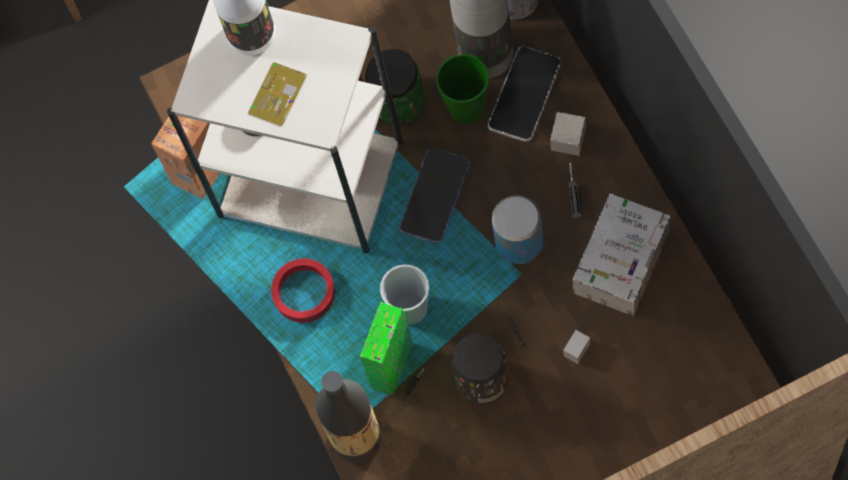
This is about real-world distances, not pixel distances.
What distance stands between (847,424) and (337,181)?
0.82m

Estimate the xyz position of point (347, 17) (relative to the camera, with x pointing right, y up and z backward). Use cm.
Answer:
(-12.5, 36.2, -353.2)

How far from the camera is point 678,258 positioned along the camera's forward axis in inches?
131.48

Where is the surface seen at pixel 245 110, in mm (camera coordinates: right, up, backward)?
(-250, 181, -3037)

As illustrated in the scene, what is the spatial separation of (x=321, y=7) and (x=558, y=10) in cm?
40.8

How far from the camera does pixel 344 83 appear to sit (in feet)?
9.97

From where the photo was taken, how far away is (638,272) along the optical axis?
128.64 inches

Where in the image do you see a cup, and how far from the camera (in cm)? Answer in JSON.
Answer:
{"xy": [463, 87], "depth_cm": 345.1}

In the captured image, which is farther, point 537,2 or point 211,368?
point 211,368

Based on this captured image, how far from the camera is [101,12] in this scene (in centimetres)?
429.3

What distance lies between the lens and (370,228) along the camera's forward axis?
3385 millimetres

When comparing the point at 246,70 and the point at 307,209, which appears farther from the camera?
the point at 307,209

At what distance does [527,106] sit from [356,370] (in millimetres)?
506

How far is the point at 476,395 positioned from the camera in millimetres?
3231

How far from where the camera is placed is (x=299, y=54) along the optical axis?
3.06 meters

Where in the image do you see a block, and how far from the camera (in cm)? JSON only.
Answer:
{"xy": [568, 133], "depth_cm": 338.2}

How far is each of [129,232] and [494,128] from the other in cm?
97.8

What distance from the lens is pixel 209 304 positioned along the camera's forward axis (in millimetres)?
4059

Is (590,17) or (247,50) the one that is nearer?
(247,50)
